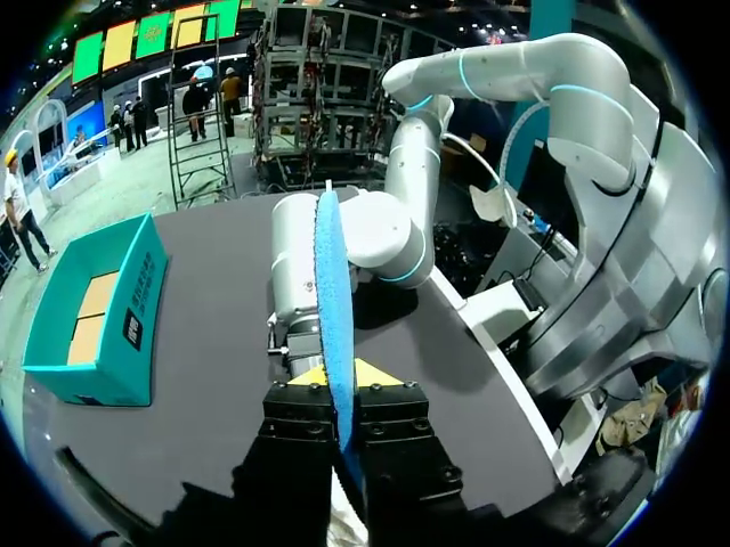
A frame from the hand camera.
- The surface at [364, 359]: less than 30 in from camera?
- yes
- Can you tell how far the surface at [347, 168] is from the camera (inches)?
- ~105.9 in
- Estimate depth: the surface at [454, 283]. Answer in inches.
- ~58.7 in
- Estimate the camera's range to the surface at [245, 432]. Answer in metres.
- ~0.260 m
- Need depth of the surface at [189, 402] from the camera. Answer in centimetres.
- ~26.6 cm
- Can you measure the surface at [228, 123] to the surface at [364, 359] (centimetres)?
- ~539.4 cm
